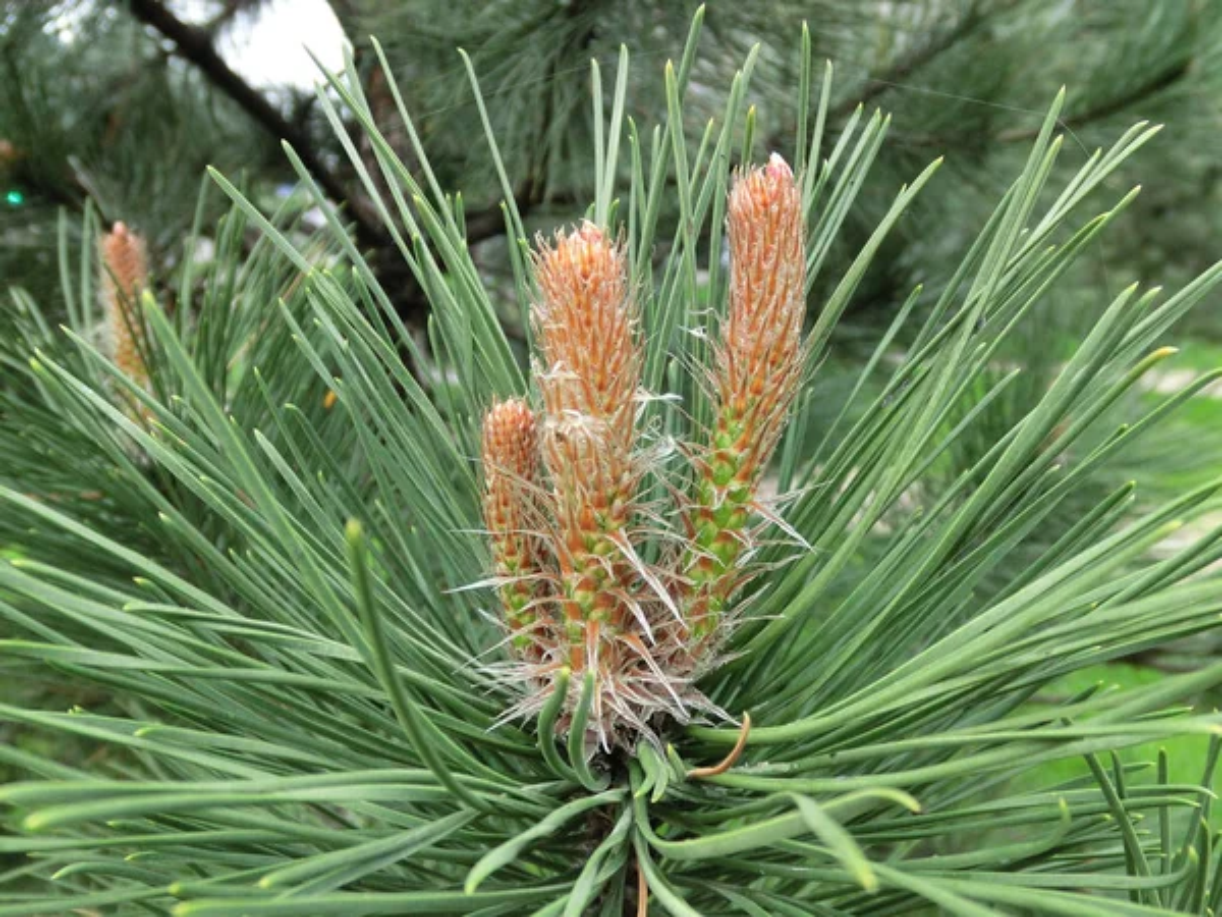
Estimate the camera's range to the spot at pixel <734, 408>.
25.9 cm
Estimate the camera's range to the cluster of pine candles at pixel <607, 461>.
24.9 cm
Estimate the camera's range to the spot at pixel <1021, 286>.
26.4 cm
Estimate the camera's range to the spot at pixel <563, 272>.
24.0 cm
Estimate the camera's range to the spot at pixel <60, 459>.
36.8 cm
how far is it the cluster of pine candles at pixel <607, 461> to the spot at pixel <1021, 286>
7.8 cm
